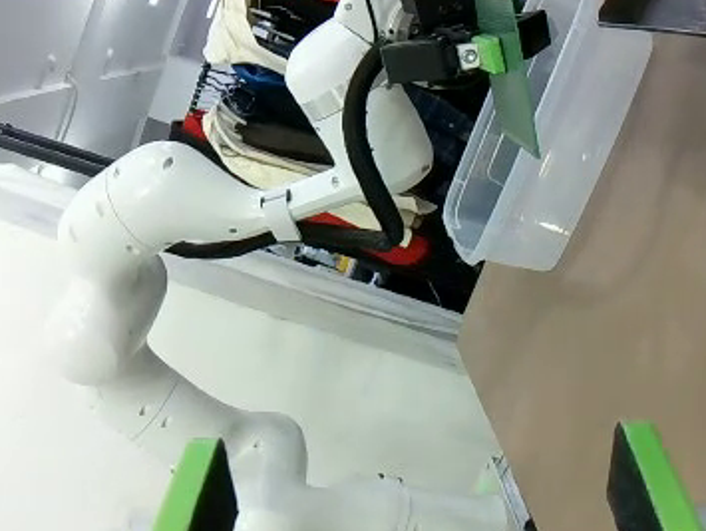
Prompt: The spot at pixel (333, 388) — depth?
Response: Approximately 208.2 centimetres.

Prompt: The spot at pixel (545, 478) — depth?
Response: Approximately 65.4 centimetres.

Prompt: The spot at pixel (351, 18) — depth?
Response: Approximately 58.6 centimetres.

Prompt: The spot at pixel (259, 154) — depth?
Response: Approximately 200.9 centimetres.

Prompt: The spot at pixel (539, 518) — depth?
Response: Approximately 63.4 centimetres.

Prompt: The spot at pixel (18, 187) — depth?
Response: Approximately 215.2 centimetres.

